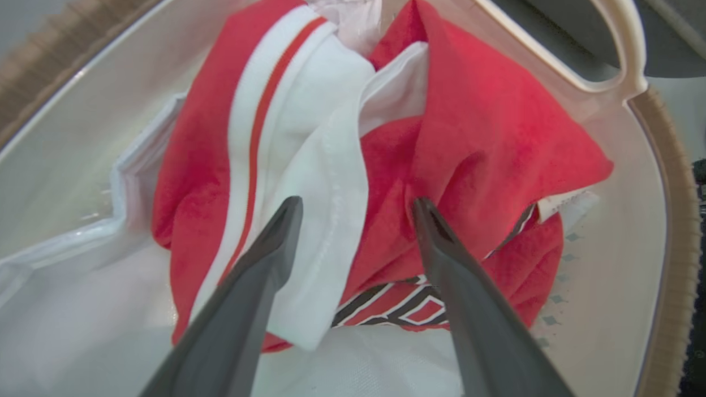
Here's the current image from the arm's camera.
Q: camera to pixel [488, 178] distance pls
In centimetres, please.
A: 10.1 centimetres
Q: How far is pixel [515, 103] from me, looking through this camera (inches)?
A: 4.0 inches
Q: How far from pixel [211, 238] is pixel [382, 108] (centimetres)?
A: 8.6 centimetres
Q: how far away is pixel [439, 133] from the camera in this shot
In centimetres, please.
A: 9.7 centimetres
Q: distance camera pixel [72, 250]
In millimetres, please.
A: 92 millimetres
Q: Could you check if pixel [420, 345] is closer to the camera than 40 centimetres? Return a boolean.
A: true
